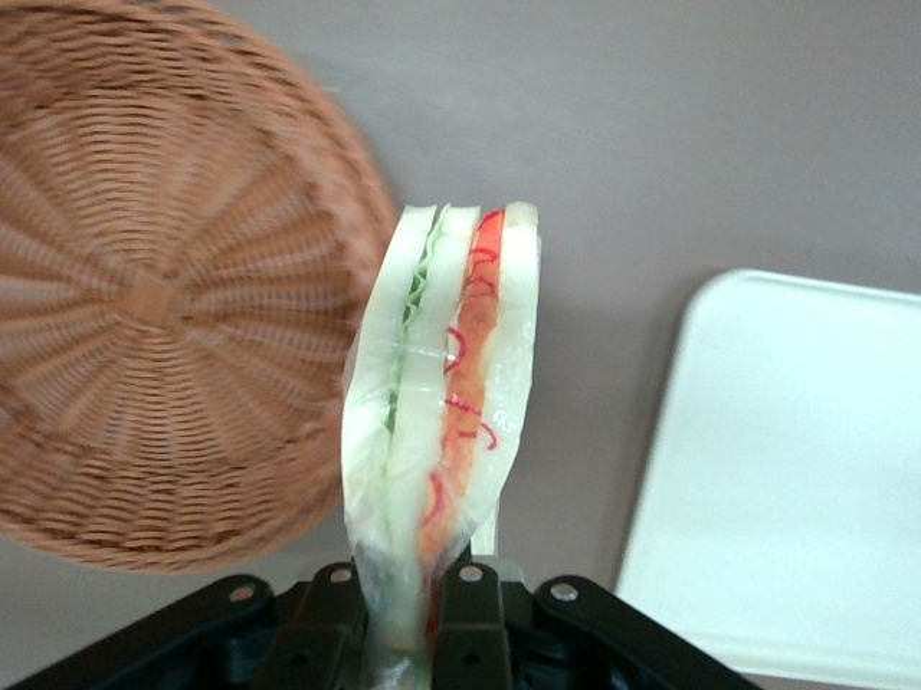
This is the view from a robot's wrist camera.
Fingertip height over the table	0.176 metres
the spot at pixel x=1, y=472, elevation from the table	0.039 metres
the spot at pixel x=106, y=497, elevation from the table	0.029 metres
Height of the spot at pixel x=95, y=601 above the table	0.000 metres
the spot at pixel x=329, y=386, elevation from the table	0.016 metres
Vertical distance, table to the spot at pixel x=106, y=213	0.015 metres
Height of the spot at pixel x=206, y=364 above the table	0.016 metres
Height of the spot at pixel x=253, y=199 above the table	0.015 metres
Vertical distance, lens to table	0.321 metres
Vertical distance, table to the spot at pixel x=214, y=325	0.017 metres
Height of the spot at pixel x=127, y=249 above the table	0.016 metres
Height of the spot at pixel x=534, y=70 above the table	0.000 metres
